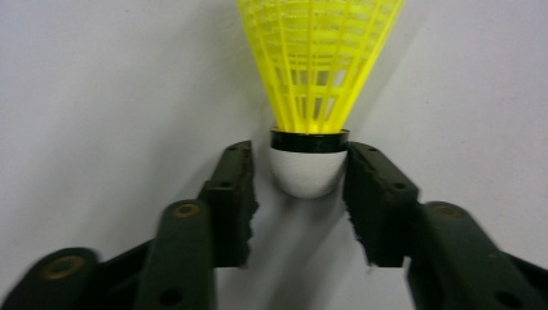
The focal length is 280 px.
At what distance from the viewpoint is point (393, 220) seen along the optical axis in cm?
6.6

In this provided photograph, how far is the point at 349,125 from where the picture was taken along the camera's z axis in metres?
0.110

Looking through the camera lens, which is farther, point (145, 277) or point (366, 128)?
point (366, 128)

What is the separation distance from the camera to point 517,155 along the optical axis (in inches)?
4.36

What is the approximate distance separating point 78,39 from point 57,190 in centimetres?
6.0

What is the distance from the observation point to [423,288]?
6.2 centimetres

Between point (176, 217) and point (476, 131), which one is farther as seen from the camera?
point (476, 131)

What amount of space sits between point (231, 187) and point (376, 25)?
59mm

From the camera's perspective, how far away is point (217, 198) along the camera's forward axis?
2.73 inches

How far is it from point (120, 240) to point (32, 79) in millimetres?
72

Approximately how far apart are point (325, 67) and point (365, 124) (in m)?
0.041

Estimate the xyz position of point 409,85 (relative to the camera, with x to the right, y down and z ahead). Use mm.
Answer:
(55, -28, 112)

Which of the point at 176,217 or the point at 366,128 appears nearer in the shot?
the point at 176,217

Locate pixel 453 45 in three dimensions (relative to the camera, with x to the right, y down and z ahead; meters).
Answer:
(0.074, -0.045, 0.114)

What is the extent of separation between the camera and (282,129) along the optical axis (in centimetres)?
8.4

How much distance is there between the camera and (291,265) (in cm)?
10.4

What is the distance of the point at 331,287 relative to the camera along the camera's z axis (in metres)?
0.104
